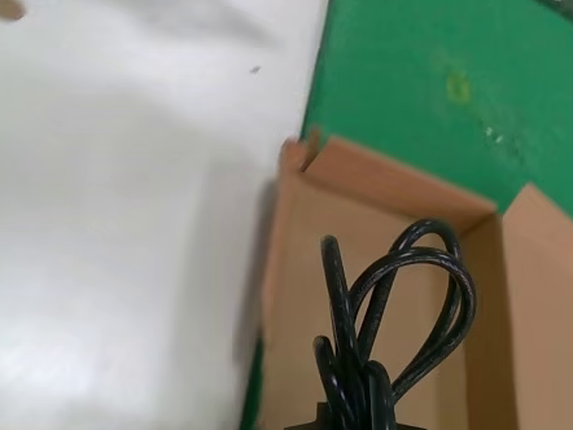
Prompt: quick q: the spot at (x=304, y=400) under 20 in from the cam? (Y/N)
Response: Y

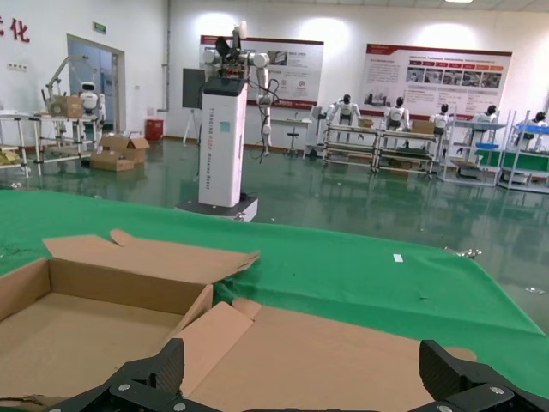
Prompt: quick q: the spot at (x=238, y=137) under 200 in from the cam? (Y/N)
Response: Y

